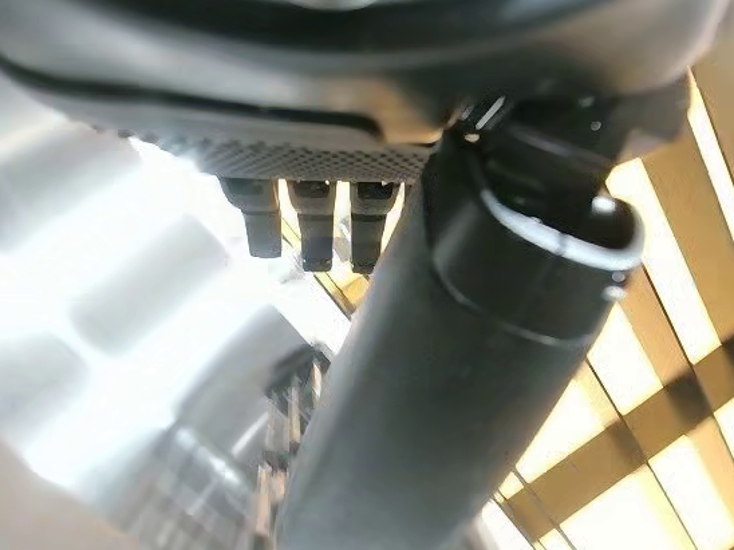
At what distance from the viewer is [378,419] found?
2.43 inches

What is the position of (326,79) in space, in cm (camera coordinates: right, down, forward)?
(-0.5, -2.3, 4.9)

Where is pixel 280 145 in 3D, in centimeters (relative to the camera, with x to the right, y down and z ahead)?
(-1.4, -2.1, 6.8)

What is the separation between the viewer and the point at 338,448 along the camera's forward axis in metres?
0.070

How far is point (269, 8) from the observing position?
4.3 centimetres

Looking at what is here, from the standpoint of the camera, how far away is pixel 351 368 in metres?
0.067

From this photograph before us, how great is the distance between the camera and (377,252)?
0.486 ft

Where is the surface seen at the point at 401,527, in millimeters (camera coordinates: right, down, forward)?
(6, 45, 70)

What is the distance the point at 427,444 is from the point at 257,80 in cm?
5.4

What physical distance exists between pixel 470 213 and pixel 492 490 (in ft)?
0.150

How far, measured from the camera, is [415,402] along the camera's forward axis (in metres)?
0.057

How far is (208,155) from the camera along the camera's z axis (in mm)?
73

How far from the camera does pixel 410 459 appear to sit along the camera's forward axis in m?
0.062

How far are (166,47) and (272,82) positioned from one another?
0.011 m

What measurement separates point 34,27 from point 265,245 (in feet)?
0.372

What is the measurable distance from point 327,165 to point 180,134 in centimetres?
2.4

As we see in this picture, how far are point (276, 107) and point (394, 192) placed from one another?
0.066 m

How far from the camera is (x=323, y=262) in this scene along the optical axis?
6.57 inches
